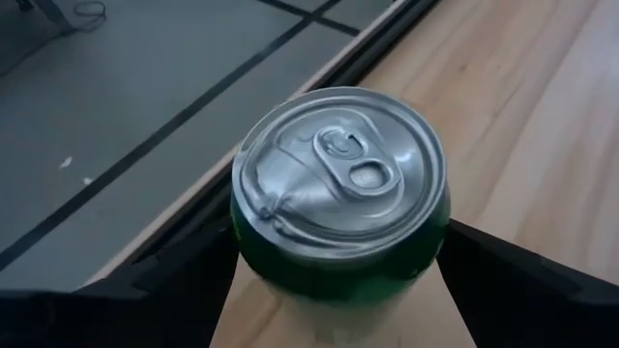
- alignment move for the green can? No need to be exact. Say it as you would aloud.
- left by zero centimetres, up by three centimetres
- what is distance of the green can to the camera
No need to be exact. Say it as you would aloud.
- seven centimetres
